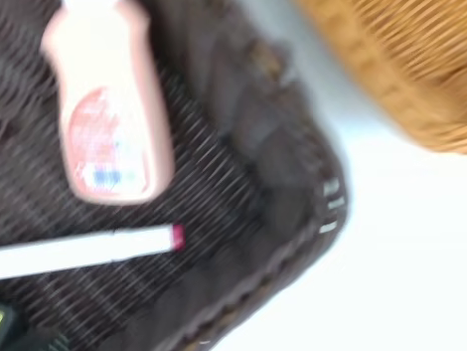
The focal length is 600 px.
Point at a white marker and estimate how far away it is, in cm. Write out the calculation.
Location: (97, 248)
Opposite edges: (54, 240), (59, 269)
Apparent span = sqrt((59 - 54)^2 + (269 - 240)^2) = 29 px
Physical span ≈ 1.8 cm
Distance = focal length * physical span / apparent span = 600 * 1.8 / 29 = 37.2 cm
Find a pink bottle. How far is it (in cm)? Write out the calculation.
Location: (115, 137)
Opposite edges: (59, 87), (154, 69)
Apparent span = sqrt((154 - 59)^2 + (87 - 69)^2) = 97 px
Physical span ≈ 4.7 cm
Distance = focal length * physical span / apparent span = 600 * 4.7 / 97 = 29.1 cm
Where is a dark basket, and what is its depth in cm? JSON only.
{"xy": [256, 195], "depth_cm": 35.8}
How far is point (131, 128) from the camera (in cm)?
29.8
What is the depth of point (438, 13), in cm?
35.5
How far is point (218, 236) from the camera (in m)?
0.360
